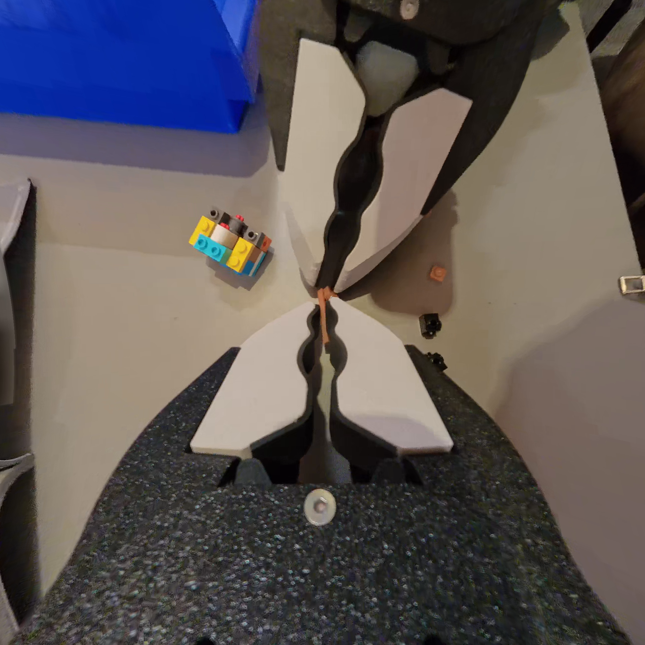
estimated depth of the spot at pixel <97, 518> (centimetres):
5
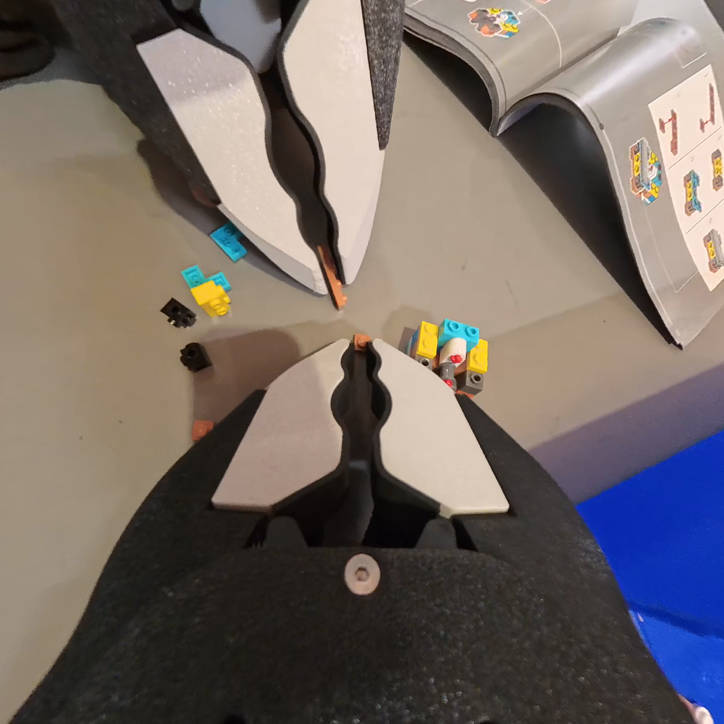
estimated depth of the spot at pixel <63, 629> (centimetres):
11
